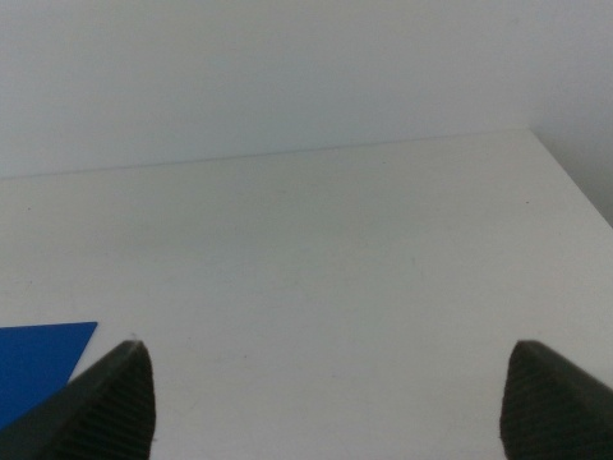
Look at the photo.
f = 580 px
Comparing the surface at x=359, y=61 and the surface at x=512, y=406, the more distant object is the surface at x=359, y=61.
The camera depth at the surface at x=448, y=193 is 53.4 centimeters.
In camera coordinates, the surface at x=599, y=331 has a depth of 36.1 centimeters.
The estimated depth of the surface at x=28, y=270 from the camera is 48.5 centimeters.
The distance between the lens and the surface at x=451, y=348 is 35.9 centimeters.
